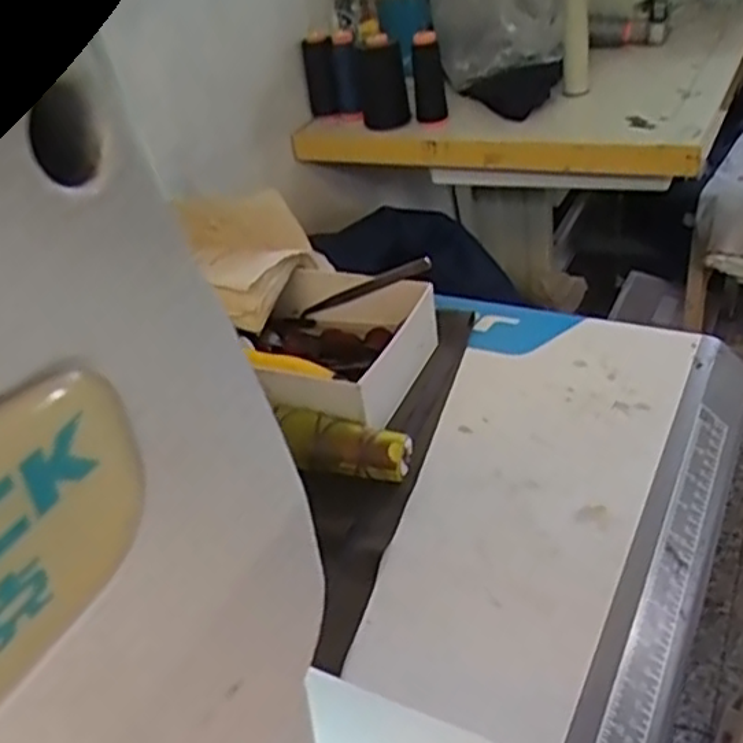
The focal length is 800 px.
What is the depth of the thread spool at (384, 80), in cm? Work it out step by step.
Opposite edges: (376, 44), (389, 130)
Real span: about 11.0 cm
Apparent span = sqrt((389 - 376)^2 + (130 - 44)^2) = 87 px
Depth = focal length * real span / apparent span = 800 * 11.0 / 87 = 101.1 cm
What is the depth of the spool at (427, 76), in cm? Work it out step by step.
Opposite edges: (424, 30), (433, 123)
Real span: about 11.6 cm
Apparent span = sqrt((433 - 424)^2 + (123 - 30)^2) = 93 px
Depth = focal length * real span / apparent span = 800 * 11.6 / 93 = 99.8 cm
